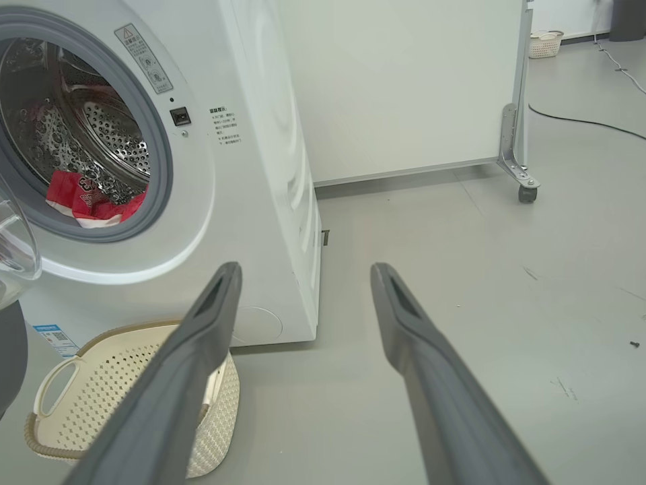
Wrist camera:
Between the spot at <156, 324> and the spot at <272, 180>, the object deeper in the scene is the spot at <156, 324>.
The camera depth at the spot at <503, 242> is 31.6 in.
The camera sees the spot at <534, 333> at a depth of 22.7 in.
The distance from the camera to the spot at <89, 190> comes out to 21.5 in.
The distance of the spot at <403, 254> from the spot at <503, 242> is about 8.9 in.
